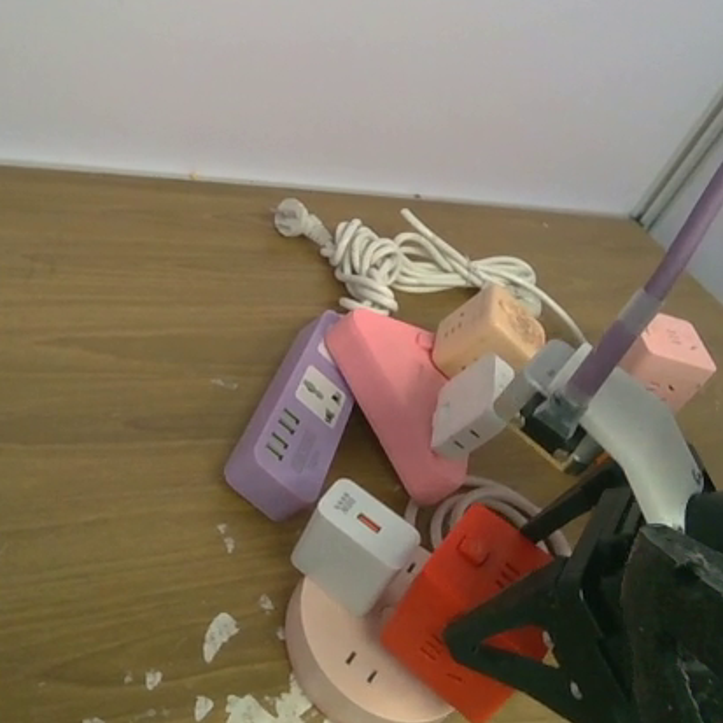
Put a dot at the midpoint of the charger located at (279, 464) and the red adapter: is the red adapter to the dot's right or left?
Right

One person says the charger is left of the red adapter in the camera view; another says right. Which word did the correct person use: right or left?
Left

